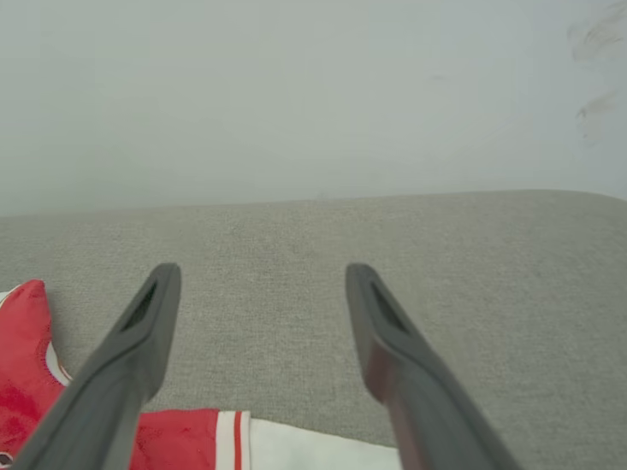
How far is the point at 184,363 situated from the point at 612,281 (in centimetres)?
31.6

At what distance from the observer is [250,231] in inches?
15.42

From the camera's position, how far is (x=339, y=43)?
20.35 inches

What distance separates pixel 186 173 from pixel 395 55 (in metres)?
0.32

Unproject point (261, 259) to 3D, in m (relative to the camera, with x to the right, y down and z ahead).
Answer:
(-0.044, 0.020, 0.349)

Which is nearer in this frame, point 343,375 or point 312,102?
point 343,375

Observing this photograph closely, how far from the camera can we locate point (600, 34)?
529 millimetres

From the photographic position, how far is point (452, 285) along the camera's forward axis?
32.3cm

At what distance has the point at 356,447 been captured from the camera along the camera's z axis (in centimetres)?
21.8

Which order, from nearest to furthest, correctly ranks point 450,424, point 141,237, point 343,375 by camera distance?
point 450,424, point 343,375, point 141,237

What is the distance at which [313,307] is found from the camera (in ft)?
0.98

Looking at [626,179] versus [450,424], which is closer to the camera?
[450,424]

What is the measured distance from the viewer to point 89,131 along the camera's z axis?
1.822ft

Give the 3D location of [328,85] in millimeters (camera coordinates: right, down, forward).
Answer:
(17, -190, 543)

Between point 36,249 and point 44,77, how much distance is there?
274 millimetres

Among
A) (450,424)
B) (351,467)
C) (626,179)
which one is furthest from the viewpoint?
(626,179)

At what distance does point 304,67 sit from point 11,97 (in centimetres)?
40.0

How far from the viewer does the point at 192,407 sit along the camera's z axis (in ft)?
0.76

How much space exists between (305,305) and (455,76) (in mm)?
391

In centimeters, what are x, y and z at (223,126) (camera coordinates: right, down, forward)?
(-12.3, -14.9, 56.3)

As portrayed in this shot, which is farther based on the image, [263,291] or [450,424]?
[263,291]

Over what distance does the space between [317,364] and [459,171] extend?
44.7 cm

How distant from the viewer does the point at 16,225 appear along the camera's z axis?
0.43 metres
